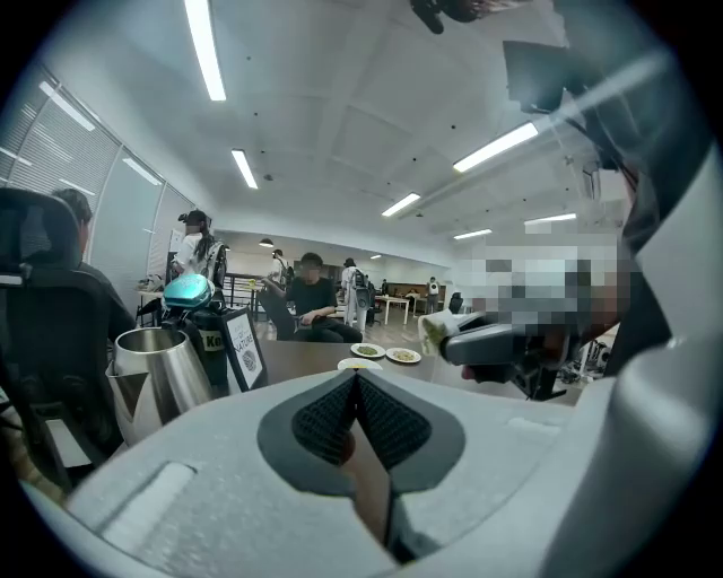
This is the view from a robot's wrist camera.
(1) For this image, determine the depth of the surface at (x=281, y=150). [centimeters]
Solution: 290.3
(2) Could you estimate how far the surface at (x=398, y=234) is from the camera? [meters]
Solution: 5.490
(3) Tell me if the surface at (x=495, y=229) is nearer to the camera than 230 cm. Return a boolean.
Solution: false
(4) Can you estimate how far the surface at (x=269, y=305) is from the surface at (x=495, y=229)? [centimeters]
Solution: 645.7
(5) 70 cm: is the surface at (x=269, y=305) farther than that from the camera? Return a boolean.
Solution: true
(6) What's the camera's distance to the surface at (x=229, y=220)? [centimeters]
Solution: 377.9
